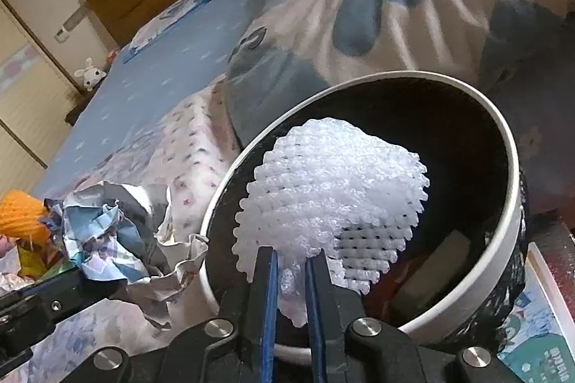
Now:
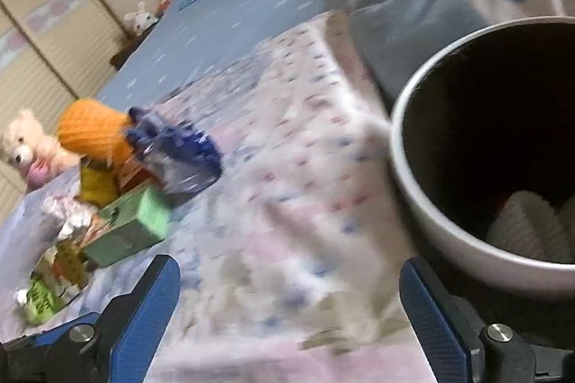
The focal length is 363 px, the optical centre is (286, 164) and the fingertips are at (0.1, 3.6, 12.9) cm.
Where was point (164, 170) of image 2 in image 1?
[68, 253]
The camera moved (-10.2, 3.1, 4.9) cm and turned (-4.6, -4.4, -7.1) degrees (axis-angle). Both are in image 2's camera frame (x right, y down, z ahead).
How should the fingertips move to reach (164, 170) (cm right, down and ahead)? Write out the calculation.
Same point in image 1: (68, 253)
Lens distortion: too large to triangulate
Estimated depth: about 26.9 cm
Right of the camera: about -9.4 cm
Down from the camera: about 0.4 cm
From the fingertips = (right, down, depth) - fingertips = (-9.4, 0.4, 26.9) - (0.1, 3.6, 12.9) = (-9.5, -3.2, 14.0) cm
Between the fingers? no
